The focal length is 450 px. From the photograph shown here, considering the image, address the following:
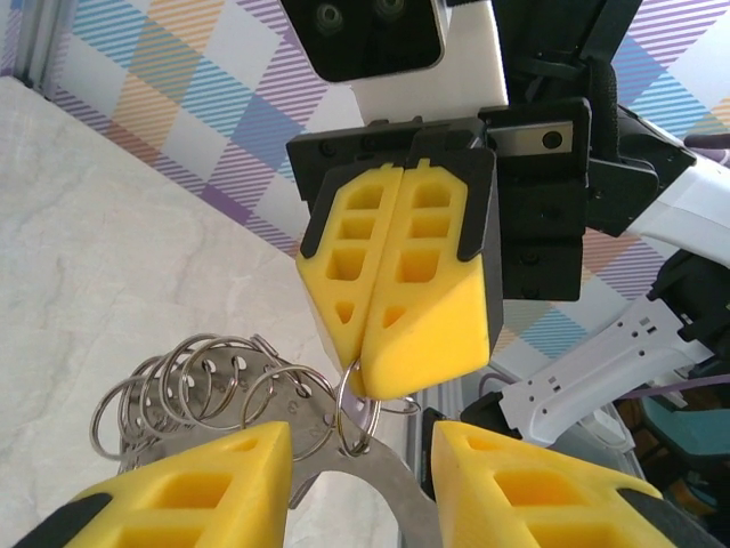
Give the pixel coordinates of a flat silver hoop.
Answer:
(394,497)

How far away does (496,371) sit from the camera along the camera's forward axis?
85.4cm

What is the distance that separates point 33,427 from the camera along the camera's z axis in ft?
1.168

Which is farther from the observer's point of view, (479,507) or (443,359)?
(443,359)

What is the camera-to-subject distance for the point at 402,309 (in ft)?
0.341

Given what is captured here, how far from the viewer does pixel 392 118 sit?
0.516ft

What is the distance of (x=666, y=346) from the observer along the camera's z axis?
39.9 cm

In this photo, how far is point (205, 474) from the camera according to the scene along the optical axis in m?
0.071

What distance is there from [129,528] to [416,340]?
0.064 m

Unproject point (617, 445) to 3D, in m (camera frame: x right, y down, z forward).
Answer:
(0.527, 0.346, 0.902)

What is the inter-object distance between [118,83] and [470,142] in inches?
28.71

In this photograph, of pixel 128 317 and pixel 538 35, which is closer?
pixel 538 35

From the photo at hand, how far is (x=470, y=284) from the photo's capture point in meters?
0.103

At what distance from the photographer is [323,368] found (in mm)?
591

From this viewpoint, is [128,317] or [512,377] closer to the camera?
[128,317]

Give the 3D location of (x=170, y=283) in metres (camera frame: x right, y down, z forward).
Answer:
(-0.227, 0.010, 0.538)

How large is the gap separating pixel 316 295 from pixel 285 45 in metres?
0.613

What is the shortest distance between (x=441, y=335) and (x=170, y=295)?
1.597ft
